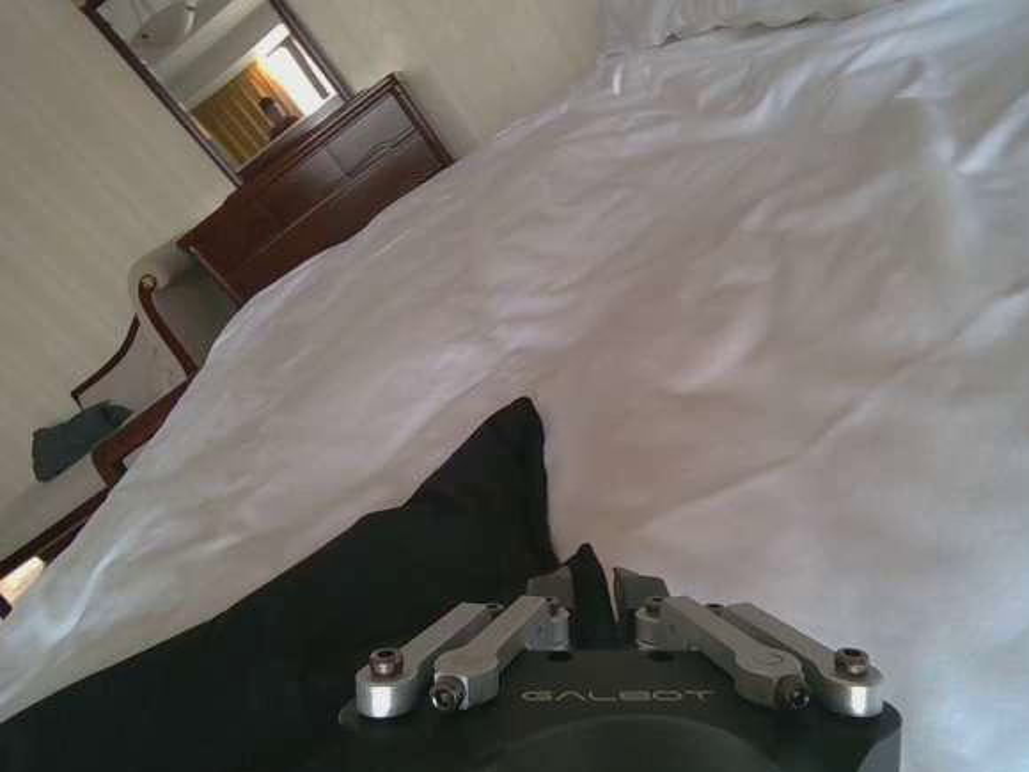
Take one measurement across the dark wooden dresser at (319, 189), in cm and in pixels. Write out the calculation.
Actual size ≈ 111.3 cm
Edges: (207, 267), (423, 118)
Size in pixels = √((423 - 207)² + (267 - 118)²) = 262 px
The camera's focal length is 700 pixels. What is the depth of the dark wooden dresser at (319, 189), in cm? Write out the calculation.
Distance = focal length × actual size / size in pixels = 700 × 111.3 / 262 = 297.4 cm
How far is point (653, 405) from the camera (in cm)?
33.7
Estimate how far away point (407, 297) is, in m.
0.781
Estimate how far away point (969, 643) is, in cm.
18.7
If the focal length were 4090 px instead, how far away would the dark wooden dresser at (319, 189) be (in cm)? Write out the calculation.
Distance = focal length × actual size / size in pixels = 4090 × 111.3 / 262 = 1737.5 cm
